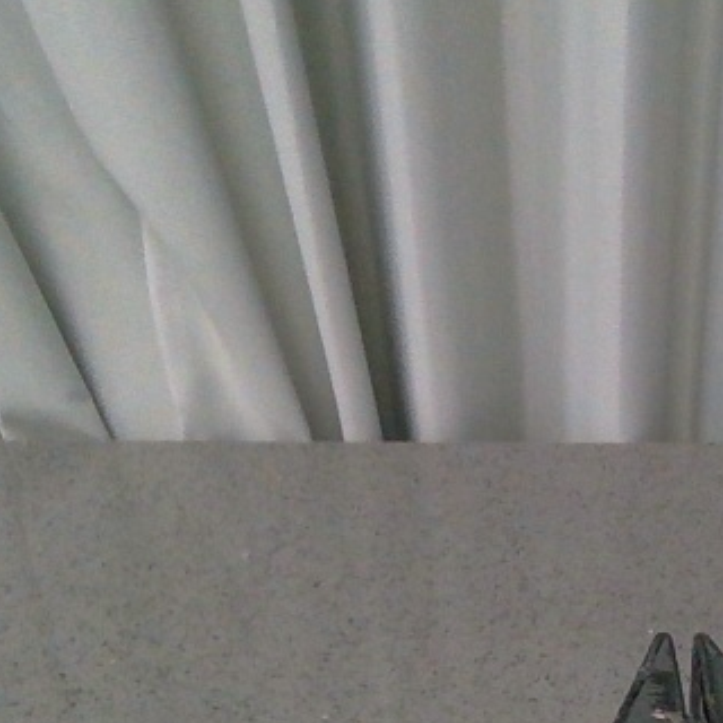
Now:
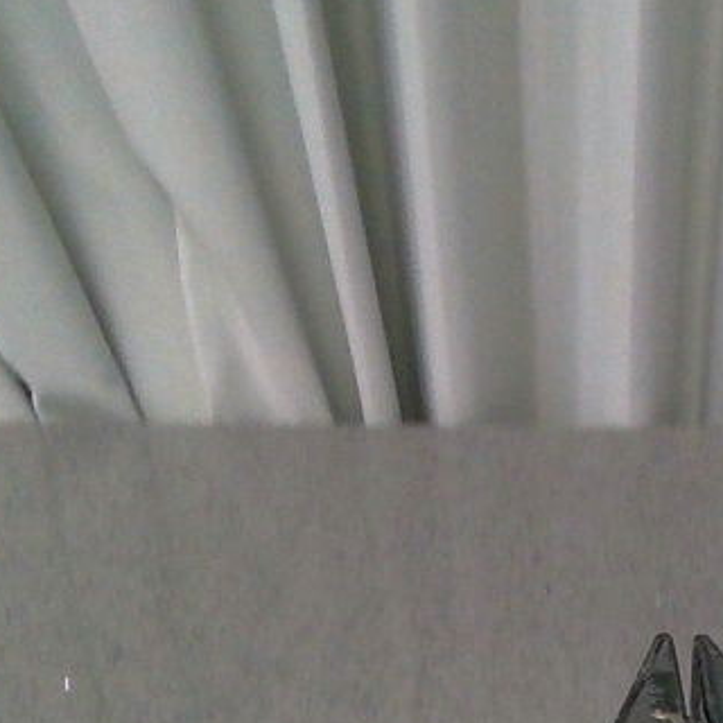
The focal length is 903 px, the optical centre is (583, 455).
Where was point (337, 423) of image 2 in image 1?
[315, 440]
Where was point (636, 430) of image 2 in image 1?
[626, 446]
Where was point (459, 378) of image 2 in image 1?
[442, 393]
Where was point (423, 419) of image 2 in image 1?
[404, 435]
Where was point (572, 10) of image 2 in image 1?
[557, 9]
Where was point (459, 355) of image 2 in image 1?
[442, 370]
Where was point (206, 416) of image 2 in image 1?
[177, 434]
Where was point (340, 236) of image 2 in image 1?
[315, 246]
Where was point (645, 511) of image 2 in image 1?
[635, 534]
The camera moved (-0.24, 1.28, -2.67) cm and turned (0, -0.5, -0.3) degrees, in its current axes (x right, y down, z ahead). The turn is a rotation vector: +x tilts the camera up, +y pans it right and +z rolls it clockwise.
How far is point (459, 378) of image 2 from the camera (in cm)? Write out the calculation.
In image 1: (442, 393)
Lens distortion: small
Without the rotation = (442, 393) rotated by (0, 0.5, 0.3) degrees = (450, 392)
Disparity in y = 392 - 378 = 14 px
Pixels from centre = 392 - 455 = -63 px
Depth = (focal length · move down - pixels from centre · move ahead) / disparity = (903 · 1.28 - (-63) · (-2.67)) / 14 = (1155.84 - 168.21) / 14 = 987.63 / 14 = 70.5 cm
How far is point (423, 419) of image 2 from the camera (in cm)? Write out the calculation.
In image 1: (404, 435)
Lens distortion: small
Without the rotation = (404, 435) rotated by (0, 0.5, 0.3) degrees = (412, 434)
Disparity in y = 434 - 419 = 15 px
Pixels from centre = 434 - 455 = -21 px
Depth = (focal length · move down - pixels from centre · move ahead) / disparity = (903 · 1.28 - (-21) · (-2.67)) / 15 = (1155.84 - 56.07) / 15 = 1099.77 / 15 = 73.3 cm
